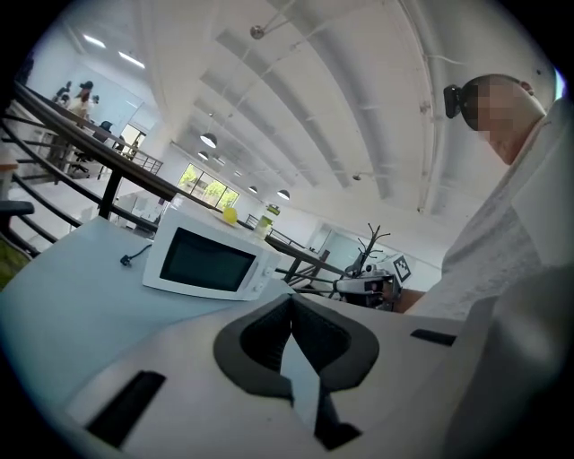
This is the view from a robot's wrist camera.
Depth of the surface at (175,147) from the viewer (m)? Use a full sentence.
The z-distance from the camera to the surface at (175,147) is 4.816 m.
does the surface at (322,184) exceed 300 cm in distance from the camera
yes
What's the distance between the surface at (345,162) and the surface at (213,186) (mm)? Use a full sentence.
The surface at (345,162) and the surface at (213,186) are 6271 mm apart.
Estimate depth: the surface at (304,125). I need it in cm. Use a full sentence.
Relative to the camera, the surface at (304,125) sits at a depth of 289.8 cm.
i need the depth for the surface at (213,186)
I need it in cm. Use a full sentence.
In this image, the depth of the surface at (213,186) is roughly 641.0 cm.
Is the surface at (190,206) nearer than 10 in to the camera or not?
no
